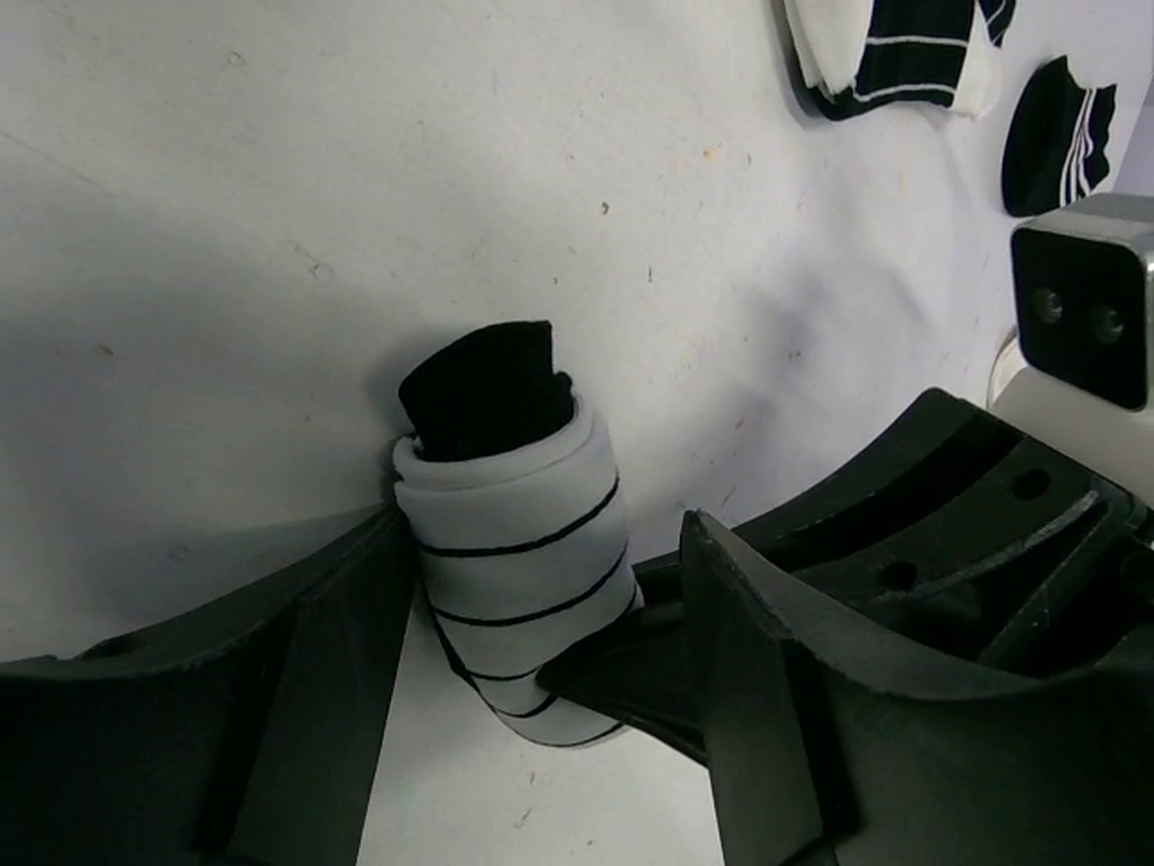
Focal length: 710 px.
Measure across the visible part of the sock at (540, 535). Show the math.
Actual size ≈ 4.4 cm
Opposite edges: (423, 562), (625, 516)
Size in the image = √((625 - 423)² + (562 - 516)²) = 207 px
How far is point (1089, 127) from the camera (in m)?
0.468
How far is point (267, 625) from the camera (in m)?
0.083
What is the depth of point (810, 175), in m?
0.238
